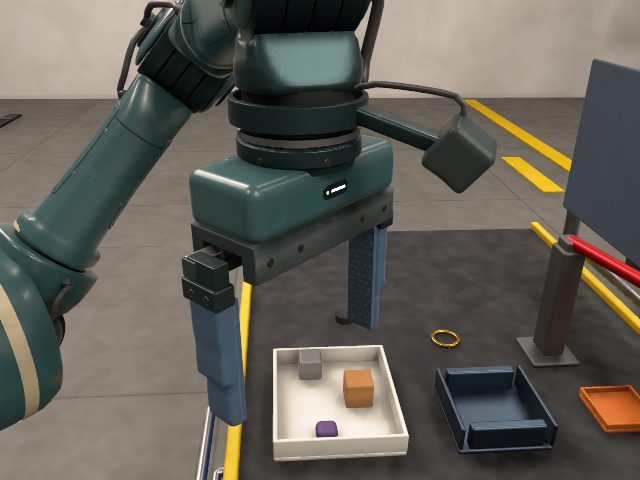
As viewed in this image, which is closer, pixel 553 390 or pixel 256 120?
pixel 256 120

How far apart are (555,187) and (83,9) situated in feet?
17.054

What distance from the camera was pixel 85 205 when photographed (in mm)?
504

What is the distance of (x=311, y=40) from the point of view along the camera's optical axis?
0.256 metres

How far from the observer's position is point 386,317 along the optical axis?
1.055 meters

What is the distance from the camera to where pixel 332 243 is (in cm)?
29.7

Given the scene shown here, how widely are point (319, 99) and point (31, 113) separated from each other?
644.0cm

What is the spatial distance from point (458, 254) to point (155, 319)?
1523 millimetres

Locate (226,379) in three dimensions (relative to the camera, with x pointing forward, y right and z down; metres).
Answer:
(0.281, -0.046, 0.069)

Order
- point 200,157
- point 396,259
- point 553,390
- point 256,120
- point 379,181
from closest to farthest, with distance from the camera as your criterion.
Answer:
point 256,120 < point 379,181 < point 553,390 < point 396,259 < point 200,157

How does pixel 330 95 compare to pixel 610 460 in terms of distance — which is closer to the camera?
pixel 330 95

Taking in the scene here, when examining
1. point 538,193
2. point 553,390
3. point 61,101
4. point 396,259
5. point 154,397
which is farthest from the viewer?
point 61,101

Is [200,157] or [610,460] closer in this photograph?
[610,460]

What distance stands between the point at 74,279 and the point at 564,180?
4121 millimetres

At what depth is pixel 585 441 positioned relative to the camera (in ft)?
2.553

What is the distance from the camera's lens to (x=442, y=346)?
3.171ft

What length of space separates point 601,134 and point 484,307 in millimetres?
411

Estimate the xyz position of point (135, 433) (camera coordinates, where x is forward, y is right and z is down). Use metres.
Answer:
(1.802, -0.585, 0.614)

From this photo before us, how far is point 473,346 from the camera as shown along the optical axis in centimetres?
97.5

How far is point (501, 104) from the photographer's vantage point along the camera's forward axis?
6520 millimetres

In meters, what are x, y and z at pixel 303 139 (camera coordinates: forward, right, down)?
(0.259, -0.008, -0.046)

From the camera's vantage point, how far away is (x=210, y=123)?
553.6cm

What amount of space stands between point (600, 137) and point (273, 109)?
3.435ft
